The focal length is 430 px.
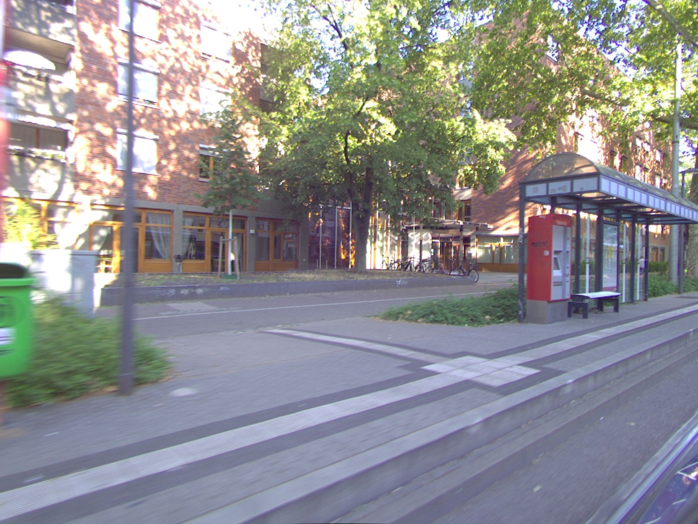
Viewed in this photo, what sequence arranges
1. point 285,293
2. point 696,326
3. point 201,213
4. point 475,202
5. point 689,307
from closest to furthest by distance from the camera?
point 696,326
point 689,307
point 285,293
point 201,213
point 475,202

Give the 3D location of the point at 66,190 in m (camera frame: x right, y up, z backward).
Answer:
(-11.74, 2.86, -17.84)

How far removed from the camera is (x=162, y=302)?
35.7 feet

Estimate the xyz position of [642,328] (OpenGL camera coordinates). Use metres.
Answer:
(4.76, -1.04, -7.09)

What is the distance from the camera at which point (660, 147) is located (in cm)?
5485

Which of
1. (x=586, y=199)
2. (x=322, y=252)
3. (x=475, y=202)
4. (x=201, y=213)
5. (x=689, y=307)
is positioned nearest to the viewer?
(x=586, y=199)

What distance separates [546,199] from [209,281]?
9680 millimetres

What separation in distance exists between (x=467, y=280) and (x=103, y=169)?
1710 cm

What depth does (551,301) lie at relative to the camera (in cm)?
797

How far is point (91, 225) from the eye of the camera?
18.6m

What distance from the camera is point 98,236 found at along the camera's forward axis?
19.0m

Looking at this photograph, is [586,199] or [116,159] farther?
[116,159]

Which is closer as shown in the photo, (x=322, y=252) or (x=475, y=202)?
(x=322, y=252)

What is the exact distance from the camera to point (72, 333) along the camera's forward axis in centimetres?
504

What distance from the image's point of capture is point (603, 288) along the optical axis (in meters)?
10.6

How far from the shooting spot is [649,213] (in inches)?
432

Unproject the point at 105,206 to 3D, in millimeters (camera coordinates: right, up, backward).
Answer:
(-10736, 2366, -18952)

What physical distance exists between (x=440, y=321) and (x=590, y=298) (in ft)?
15.6

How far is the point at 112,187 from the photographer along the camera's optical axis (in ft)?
62.2

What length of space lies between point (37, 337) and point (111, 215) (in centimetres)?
2147

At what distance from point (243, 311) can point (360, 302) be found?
365 centimetres

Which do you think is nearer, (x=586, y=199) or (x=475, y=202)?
(x=586, y=199)

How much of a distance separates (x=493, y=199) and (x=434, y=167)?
19694 millimetres
